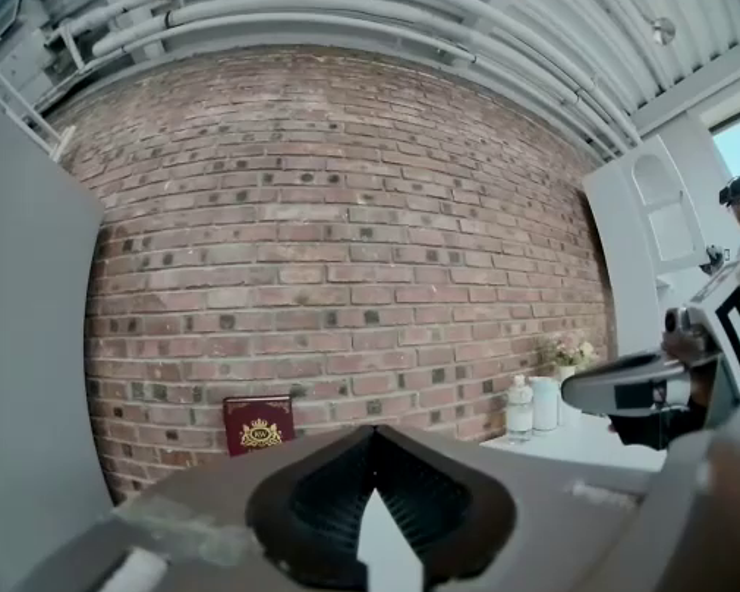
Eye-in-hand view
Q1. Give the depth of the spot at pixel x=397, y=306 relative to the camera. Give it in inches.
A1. 23.1 inches

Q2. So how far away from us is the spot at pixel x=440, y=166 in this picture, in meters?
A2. 0.725 meters

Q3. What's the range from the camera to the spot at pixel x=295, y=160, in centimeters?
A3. 60.4 centimeters

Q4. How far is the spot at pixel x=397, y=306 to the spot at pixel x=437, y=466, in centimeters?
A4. 52.9 centimeters

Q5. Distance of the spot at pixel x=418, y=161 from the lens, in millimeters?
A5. 705 millimeters

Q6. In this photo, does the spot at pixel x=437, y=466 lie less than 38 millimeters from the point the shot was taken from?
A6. No

